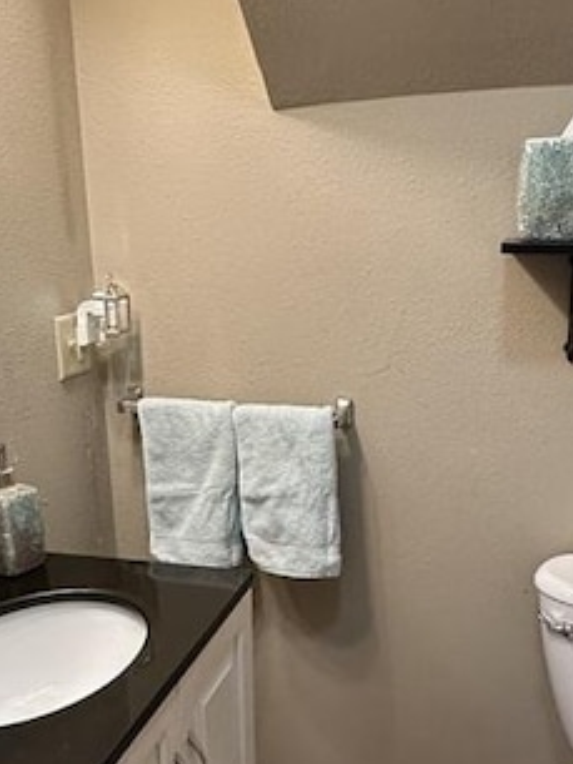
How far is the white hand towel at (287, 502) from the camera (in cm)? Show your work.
Endpoints: (283, 405), (292, 580)
Actual size ≈ 35.6 cm
Size in the image = √((292 − 283)² + (580 − 405)²) = 175 px
Focal length ≈ 840 px
Depth = focal length × actual size ÷ size in the image = 840 × 35.6 ÷ 175 = 170.9 cm
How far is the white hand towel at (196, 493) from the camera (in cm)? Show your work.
Endpoints: (183, 399), (197, 568)
Actual size ≈ 35.8 cm
Size in the image = √((197 − 183)² + (568 − 399)²) = 170 px
Depth = focal length × actual size ÷ size in the image = 840 × 35.8 ÷ 170 = 176.9 cm
